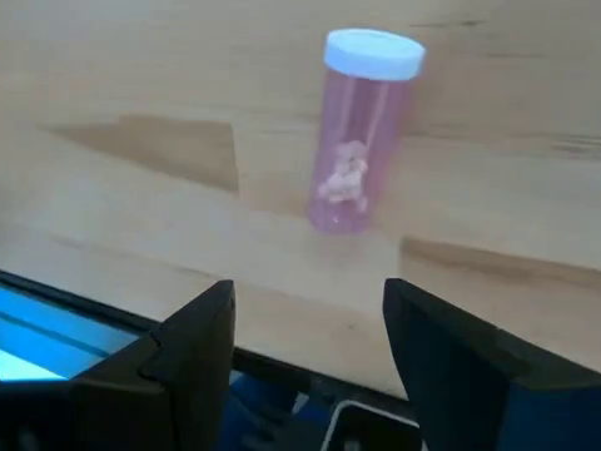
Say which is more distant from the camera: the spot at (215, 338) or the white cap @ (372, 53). the white cap @ (372, 53)
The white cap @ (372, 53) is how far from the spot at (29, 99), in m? about 0.175m
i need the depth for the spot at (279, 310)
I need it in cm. about 19.9cm
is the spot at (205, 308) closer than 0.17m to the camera yes
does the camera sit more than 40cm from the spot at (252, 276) no
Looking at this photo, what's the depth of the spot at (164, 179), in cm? about 18.4cm
